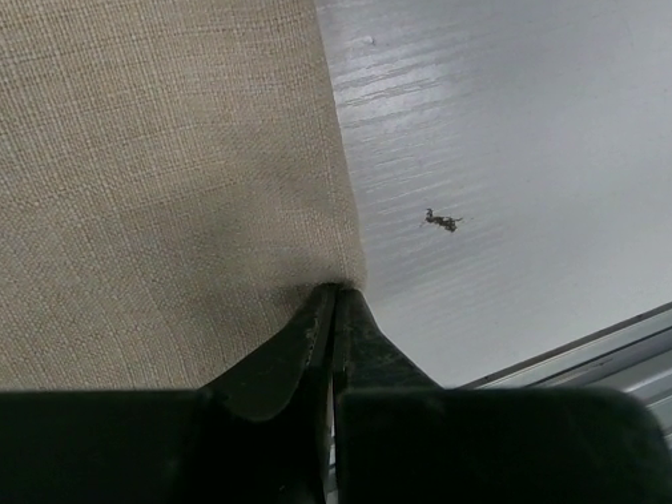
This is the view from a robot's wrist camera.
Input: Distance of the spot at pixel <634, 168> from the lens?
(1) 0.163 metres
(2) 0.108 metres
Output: 1
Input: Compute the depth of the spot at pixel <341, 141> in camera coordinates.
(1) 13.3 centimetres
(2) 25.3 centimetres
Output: 1
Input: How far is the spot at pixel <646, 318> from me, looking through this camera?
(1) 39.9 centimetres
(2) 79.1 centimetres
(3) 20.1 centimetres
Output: 3
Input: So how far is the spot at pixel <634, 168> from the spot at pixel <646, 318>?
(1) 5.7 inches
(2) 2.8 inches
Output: 2
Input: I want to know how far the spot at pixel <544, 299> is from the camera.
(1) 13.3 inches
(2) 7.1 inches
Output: 2
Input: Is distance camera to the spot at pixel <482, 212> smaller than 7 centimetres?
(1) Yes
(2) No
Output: 2
